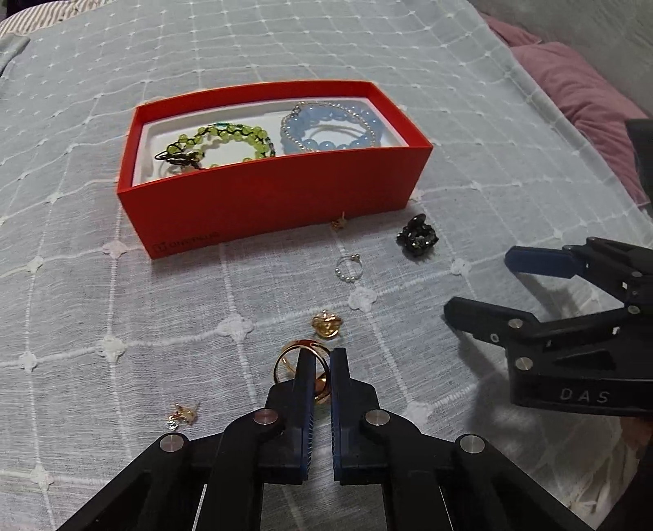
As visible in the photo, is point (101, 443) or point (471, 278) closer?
point (101, 443)

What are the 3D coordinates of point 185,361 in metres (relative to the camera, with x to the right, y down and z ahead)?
(-0.067, 0.041, 0.126)

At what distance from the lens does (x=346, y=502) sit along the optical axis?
10.1 centimetres

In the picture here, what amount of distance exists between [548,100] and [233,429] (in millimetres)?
633

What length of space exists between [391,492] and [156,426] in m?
0.108

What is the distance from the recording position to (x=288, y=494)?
0.100 m

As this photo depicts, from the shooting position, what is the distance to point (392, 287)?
0.542 feet

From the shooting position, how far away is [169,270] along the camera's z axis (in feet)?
0.493

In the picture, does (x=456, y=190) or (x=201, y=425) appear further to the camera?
(x=456, y=190)

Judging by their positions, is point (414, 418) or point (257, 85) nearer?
point (414, 418)

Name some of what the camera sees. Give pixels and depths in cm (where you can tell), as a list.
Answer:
- blue bead bracelet [331,128]
- gold star earring [338,222]: 18.6 cm
- small gold charm [182,413]: 11.2 cm
- red box [278,204]: 15.8 cm
- small pearl ring [347,269]
- green bead bracelet [224,137]

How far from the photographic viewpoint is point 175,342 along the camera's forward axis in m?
0.129

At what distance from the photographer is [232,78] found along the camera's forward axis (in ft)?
0.952

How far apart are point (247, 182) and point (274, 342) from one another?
0.260 feet

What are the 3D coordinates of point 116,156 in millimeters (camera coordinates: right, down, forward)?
(-179, -101, 192)

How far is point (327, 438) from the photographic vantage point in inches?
4.60

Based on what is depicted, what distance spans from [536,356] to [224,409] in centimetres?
13.0

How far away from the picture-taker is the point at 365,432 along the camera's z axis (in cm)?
7.3
